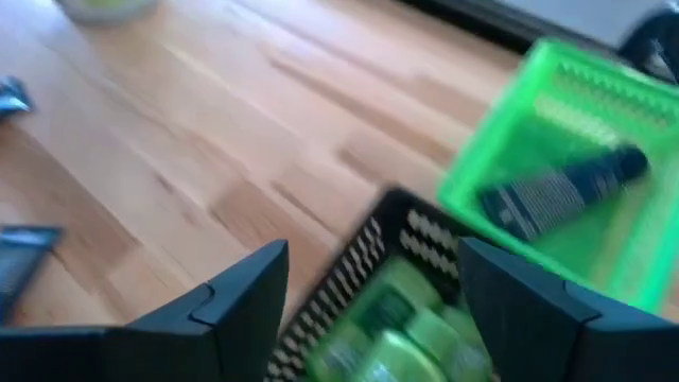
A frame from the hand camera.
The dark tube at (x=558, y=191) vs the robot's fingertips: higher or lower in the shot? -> higher
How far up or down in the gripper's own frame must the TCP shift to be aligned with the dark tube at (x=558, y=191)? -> down 2.1 cm
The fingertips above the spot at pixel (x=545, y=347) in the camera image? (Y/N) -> Y
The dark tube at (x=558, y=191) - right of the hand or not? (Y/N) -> Y
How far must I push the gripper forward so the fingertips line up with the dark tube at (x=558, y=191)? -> 10.7 cm
